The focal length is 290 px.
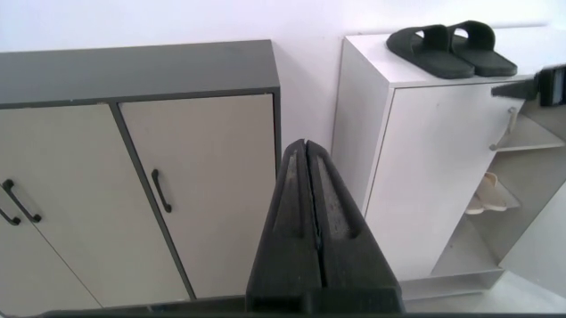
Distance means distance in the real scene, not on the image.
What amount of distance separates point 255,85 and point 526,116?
0.663 m

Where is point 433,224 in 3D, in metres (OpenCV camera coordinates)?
(0.317, 0.140, 0.619)

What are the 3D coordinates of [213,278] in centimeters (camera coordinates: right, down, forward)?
(-15.7, 26.7, 65.0)

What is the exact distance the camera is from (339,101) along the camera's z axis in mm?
656

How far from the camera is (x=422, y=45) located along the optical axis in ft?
1.595

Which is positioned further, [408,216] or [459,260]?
[459,260]

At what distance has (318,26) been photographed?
0.576m

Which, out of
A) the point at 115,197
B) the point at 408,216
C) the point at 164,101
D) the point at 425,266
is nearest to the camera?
the point at 164,101

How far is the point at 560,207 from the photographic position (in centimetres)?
61.4

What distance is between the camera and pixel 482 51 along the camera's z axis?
1.521 ft

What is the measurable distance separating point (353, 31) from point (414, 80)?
0.794ft

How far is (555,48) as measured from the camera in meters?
0.514

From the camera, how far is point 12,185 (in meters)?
0.450

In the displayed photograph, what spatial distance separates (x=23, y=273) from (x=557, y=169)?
44.04 inches

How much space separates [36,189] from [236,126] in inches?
13.45

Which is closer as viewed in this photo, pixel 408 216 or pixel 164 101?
pixel 164 101

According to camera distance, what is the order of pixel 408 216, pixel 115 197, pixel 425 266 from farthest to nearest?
1. pixel 425 266
2. pixel 408 216
3. pixel 115 197

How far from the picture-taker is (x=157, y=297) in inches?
26.77

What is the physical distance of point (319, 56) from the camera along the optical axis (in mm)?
613

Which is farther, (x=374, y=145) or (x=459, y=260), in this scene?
(x=459, y=260)

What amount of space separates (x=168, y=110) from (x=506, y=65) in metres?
0.473

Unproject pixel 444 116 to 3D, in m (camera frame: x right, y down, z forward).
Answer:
(0.240, -0.064, 0.439)

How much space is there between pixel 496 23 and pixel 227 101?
0.609 meters
